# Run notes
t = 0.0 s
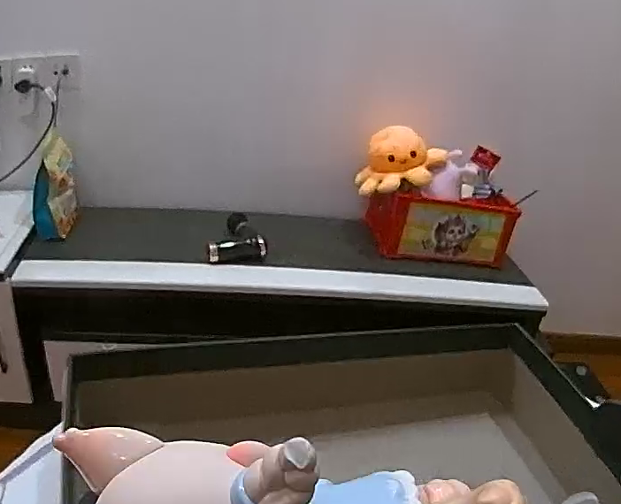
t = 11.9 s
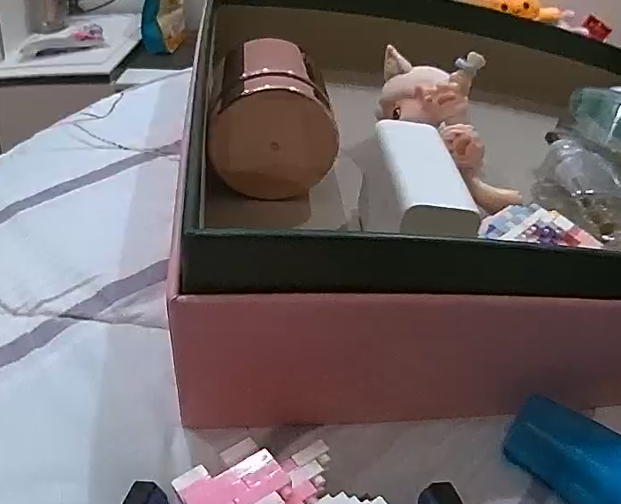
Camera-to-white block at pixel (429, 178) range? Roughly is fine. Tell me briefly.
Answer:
The white block at pixel (429, 178) sits about 0.15 m away.
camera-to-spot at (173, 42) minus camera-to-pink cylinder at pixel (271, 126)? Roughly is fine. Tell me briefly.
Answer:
The spot at (173, 42) is farther by 0.97 m.
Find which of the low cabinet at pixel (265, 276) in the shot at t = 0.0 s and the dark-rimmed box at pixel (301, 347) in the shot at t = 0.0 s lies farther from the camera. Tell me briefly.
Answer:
The low cabinet is farther.
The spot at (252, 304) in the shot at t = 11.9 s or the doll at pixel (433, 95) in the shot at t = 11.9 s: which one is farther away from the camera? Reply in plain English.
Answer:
The doll at pixel (433, 95) in the shot at t = 11.9 s, I'd say.
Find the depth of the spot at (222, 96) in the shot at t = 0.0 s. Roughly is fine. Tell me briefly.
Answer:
I'd estimate 1.22 m.
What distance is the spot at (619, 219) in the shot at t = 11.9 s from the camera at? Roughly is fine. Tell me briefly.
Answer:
0.20 m or so.
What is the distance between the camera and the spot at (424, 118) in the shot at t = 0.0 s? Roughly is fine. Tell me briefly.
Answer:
Maybe 1.32 m.
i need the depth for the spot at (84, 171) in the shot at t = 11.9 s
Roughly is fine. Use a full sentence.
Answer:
The spot at (84, 171) in the shot at t = 11.9 s sits about 0.20 m away.
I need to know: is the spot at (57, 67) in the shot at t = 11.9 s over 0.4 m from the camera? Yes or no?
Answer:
Yes.
